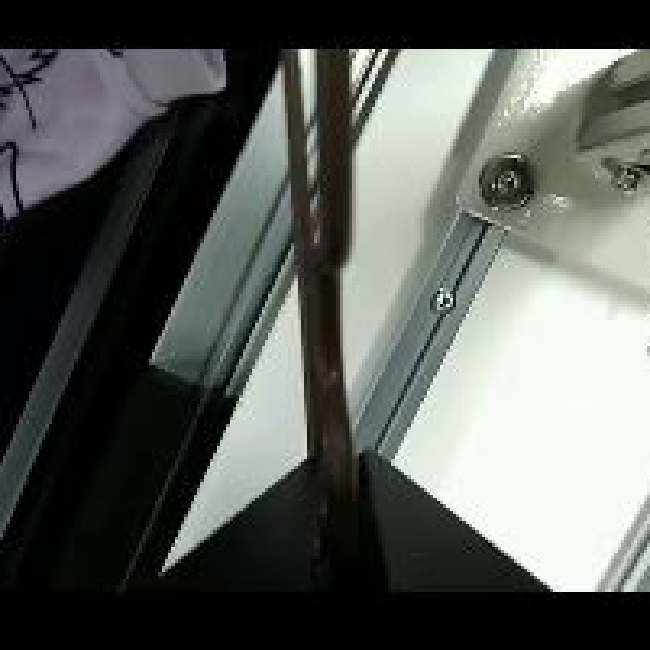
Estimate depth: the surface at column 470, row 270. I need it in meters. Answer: 0.292 meters
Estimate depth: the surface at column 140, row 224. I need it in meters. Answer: 0.303 meters
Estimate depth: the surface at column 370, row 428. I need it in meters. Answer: 0.306 meters
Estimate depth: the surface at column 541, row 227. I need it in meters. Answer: 0.277 meters
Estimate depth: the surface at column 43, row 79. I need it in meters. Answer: 0.277 meters
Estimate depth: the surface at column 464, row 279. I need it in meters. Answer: 0.293 meters
